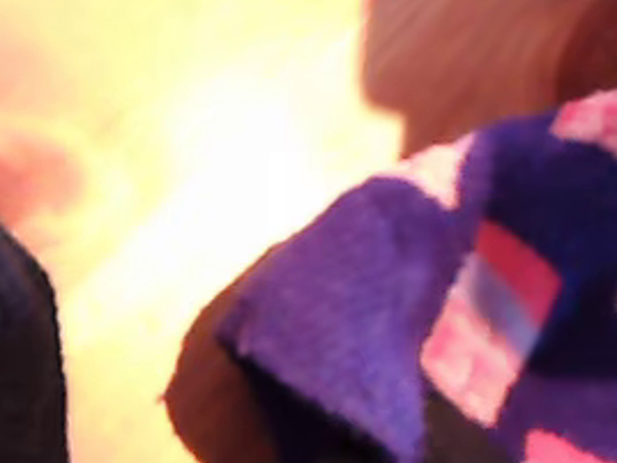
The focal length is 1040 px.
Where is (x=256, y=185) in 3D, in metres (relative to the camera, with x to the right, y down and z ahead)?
(-0.008, -0.007, 0.157)

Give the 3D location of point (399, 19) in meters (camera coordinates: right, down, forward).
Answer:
(0.015, -0.034, 0.167)

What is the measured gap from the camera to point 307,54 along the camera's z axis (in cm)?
16.3

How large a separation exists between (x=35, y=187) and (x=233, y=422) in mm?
44

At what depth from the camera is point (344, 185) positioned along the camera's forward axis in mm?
160

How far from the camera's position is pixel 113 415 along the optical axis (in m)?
0.147

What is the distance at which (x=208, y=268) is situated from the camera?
0.154 metres

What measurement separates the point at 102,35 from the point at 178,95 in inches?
0.56

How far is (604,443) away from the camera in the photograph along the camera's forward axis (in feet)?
0.426

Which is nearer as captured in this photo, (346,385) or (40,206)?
(346,385)

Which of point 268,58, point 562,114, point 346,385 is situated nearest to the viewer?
point 346,385

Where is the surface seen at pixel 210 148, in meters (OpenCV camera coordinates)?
(-0.015, -0.012, 0.157)

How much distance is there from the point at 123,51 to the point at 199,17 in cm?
1.3

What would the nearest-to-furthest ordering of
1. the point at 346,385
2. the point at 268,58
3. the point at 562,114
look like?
the point at 346,385 < the point at 562,114 < the point at 268,58

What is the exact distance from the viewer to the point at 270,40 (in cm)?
16.2

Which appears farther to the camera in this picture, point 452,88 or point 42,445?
point 452,88

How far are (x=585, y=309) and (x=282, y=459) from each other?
0.151ft

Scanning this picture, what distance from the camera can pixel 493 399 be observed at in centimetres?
13.3

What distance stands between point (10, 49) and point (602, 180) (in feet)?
0.284

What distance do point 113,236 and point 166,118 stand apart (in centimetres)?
1.9

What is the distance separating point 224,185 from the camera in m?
0.156

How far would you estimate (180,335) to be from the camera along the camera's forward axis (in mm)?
151

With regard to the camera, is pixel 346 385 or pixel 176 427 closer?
pixel 346 385
